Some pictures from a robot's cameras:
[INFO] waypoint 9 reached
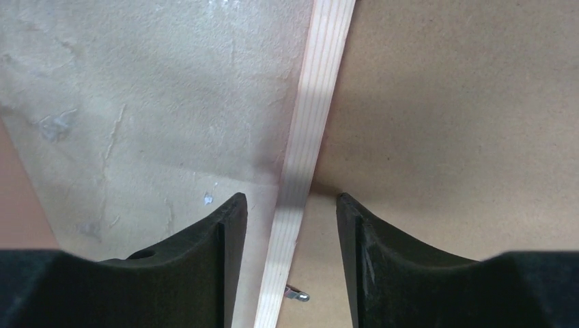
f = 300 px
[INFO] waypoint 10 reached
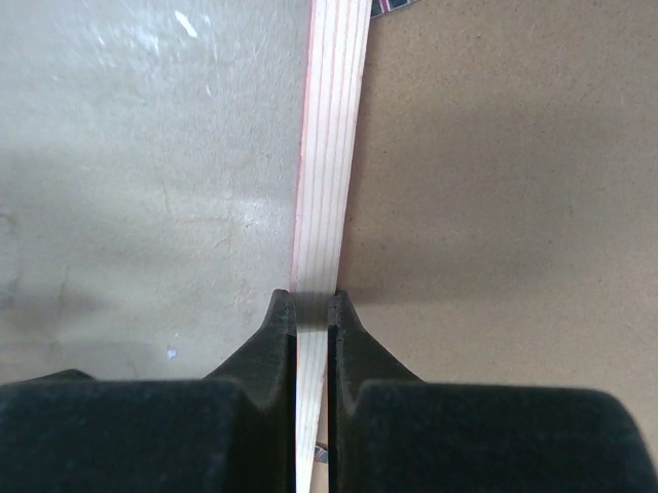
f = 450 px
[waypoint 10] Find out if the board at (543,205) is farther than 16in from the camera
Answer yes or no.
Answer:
No.
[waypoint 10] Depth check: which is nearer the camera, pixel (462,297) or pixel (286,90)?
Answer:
Pixel (286,90).
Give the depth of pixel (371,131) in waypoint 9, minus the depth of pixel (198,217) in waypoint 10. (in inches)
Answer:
-1.7in.
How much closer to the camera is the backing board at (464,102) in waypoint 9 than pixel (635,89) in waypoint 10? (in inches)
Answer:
1.0in.
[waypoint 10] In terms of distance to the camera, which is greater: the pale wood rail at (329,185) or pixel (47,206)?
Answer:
Pixel (47,206).
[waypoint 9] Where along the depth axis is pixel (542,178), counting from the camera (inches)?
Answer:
6.0in.
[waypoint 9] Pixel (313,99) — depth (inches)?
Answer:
5.3in.
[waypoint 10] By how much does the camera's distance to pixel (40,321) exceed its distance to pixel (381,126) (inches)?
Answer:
1.9in.
